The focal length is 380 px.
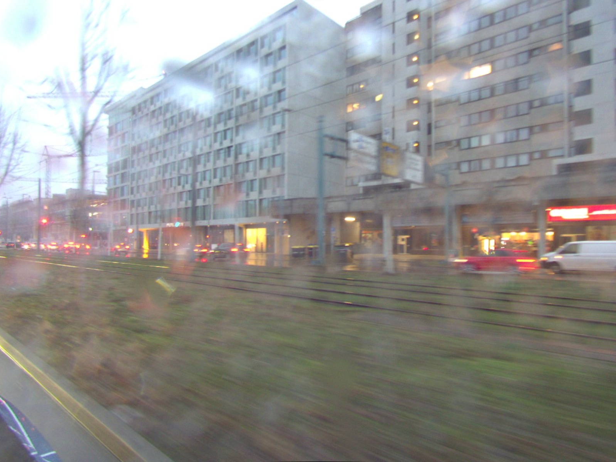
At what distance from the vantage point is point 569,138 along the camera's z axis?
127 ft

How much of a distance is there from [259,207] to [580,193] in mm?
37951

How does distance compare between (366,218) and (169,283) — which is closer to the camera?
(169,283)

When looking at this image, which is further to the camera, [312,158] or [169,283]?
[312,158]

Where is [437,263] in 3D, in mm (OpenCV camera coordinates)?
(10492, 2608, 30791)

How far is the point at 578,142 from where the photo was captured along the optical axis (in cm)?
3588

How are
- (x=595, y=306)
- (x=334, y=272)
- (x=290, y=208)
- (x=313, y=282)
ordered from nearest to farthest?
(x=595, y=306)
(x=313, y=282)
(x=334, y=272)
(x=290, y=208)

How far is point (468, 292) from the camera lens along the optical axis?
10301 millimetres

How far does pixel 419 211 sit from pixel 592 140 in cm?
1740

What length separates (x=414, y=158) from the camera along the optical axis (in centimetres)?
2472

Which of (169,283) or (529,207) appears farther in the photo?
(529,207)

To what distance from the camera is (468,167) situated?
45969mm

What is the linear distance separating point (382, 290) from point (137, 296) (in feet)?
21.6

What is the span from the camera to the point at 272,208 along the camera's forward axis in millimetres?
47530

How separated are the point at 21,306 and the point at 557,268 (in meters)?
25.9

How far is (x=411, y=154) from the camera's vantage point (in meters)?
24.4

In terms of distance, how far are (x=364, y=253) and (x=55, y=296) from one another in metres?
40.5

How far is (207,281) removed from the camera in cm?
1365

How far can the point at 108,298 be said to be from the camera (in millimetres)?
9771

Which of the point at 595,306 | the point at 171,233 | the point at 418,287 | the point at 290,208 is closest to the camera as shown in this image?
the point at 595,306

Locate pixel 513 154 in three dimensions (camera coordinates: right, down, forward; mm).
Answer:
(22903, -8261, 42037)

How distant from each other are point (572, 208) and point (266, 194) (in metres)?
35.6

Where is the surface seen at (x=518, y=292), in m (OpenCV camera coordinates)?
(5.97, 1.69, 10.68)
